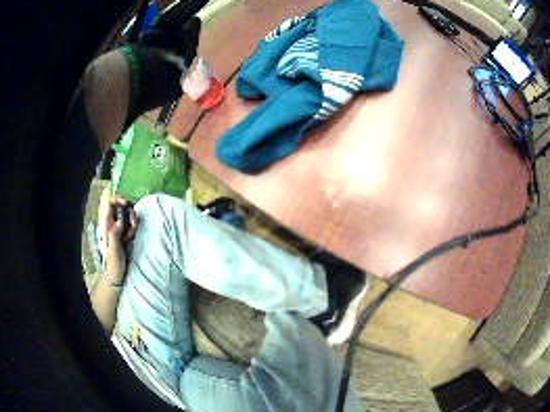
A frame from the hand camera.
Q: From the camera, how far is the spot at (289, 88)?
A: 17 centimeters.
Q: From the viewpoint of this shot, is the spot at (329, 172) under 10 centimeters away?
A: No.
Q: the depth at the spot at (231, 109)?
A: 24 centimeters.
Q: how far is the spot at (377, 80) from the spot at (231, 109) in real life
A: 23 centimeters.
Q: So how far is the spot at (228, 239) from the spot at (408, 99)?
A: 42 centimeters.
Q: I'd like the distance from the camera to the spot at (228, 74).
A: 25 centimeters.
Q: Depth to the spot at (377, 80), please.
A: 14 centimeters.
